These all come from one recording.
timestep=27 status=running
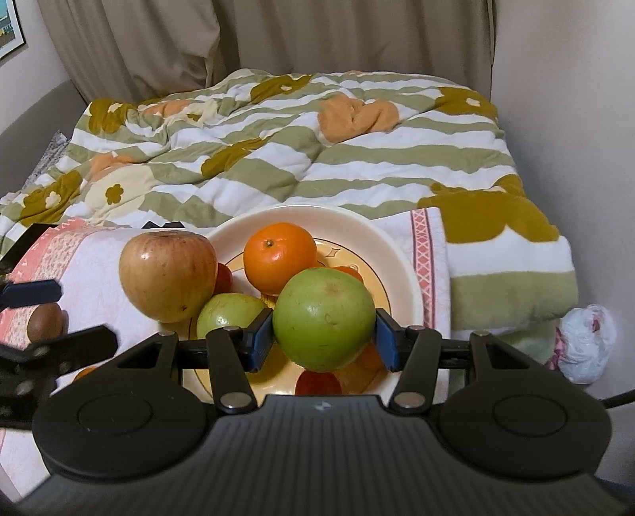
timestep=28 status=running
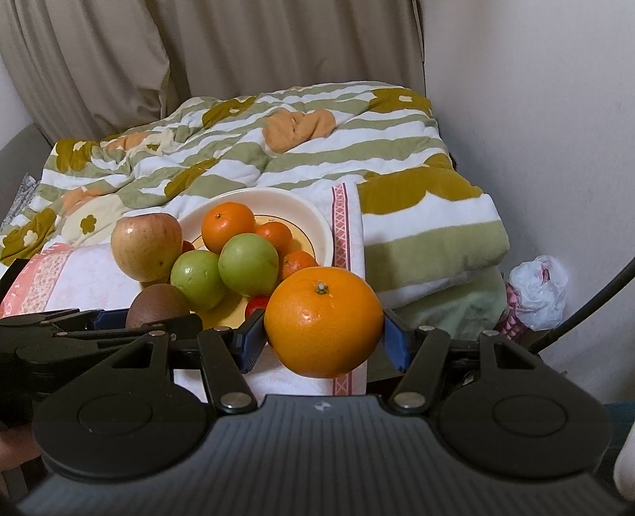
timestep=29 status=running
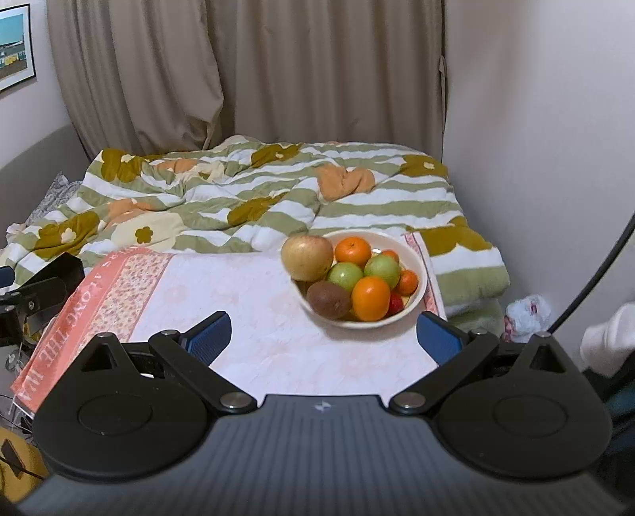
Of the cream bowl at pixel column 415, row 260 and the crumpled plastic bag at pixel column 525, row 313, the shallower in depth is the cream bowl.
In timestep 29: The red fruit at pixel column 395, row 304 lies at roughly 38.9 centimetres from the camera.
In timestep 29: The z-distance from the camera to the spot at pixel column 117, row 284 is 47.3 centimetres.
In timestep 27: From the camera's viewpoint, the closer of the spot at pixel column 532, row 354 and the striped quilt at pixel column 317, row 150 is the spot at pixel column 532, row 354.
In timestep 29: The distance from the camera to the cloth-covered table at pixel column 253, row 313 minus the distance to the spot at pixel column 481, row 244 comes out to -20.3 centimetres.
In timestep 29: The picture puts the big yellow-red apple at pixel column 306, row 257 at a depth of 38.6 centimetres.
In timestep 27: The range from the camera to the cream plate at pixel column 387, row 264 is 22.2 centimetres.
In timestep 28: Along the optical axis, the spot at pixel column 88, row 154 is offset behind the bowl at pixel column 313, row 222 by 60.3 centimetres.
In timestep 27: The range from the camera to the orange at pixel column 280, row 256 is 21.0 centimetres.
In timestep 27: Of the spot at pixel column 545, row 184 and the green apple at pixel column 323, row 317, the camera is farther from the spot at pixel column 545, row 184.
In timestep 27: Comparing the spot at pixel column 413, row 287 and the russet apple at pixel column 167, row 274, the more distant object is the spot at pixel column 413, row 287.
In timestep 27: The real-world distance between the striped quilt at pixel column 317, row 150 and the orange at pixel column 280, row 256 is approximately 54.0 centimetres.
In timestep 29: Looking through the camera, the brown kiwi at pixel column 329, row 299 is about 35.5 centimetres away.
